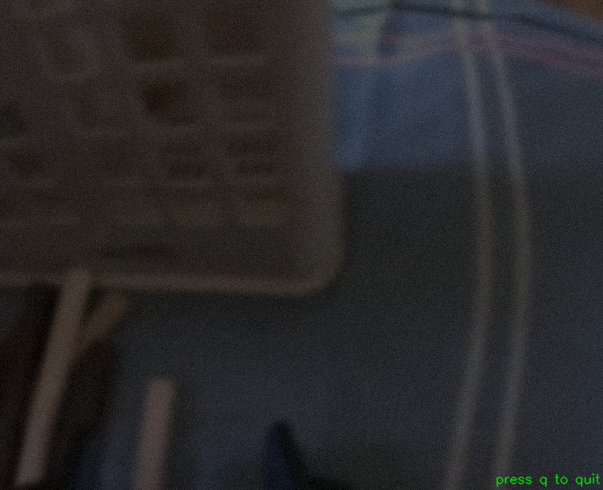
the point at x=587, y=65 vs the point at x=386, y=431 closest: the point at x=386, y=431
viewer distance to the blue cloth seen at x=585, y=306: 15.1 cm
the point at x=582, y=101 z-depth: 20.2 cm
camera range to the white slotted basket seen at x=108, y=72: 10.5 cm
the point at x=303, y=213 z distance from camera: 14.1 cm
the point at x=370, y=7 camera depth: 25.0 cm
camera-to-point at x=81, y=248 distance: 15.7 cm
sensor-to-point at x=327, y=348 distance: 15.3 cm
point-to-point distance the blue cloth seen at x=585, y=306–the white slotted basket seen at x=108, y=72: 14.8 cm
